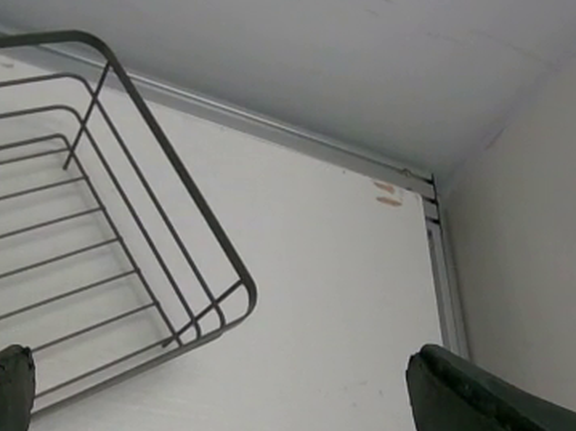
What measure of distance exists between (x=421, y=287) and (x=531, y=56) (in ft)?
0.831

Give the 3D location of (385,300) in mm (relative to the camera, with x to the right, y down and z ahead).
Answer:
(90, 80, 594)

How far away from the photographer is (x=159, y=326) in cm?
46.7

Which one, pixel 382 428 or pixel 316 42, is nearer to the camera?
pixel 382 428

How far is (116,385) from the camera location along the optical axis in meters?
0.397

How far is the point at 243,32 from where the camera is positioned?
0.627 metres

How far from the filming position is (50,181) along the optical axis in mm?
494

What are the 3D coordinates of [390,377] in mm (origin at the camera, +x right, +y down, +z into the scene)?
(88, 140, 545)

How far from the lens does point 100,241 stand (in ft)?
1.589

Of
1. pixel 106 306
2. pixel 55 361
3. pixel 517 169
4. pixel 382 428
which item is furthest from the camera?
pixel 517 169

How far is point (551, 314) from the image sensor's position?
582 millimetres

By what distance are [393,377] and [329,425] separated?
0.085m

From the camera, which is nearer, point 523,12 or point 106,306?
point 106,306

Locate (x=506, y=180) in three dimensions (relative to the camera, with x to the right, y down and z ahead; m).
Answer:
(0.226, -0.036, 0.687)

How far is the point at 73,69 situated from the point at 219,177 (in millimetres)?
173

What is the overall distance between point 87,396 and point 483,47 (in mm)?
493

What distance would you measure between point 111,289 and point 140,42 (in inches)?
11.09

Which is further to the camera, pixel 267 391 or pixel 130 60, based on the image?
pixel 130 60

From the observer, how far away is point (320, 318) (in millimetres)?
545

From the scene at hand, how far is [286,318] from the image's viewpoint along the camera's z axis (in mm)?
529

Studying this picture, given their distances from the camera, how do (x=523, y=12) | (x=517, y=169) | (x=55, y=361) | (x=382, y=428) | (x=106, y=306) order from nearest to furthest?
(x=55, y=361) < (x=106, y=306) < (x=382, y=428) < (x=523, y=12) < (x=517, y=169)

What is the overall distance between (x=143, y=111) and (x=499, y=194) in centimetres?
40.2

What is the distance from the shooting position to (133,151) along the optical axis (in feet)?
1.810
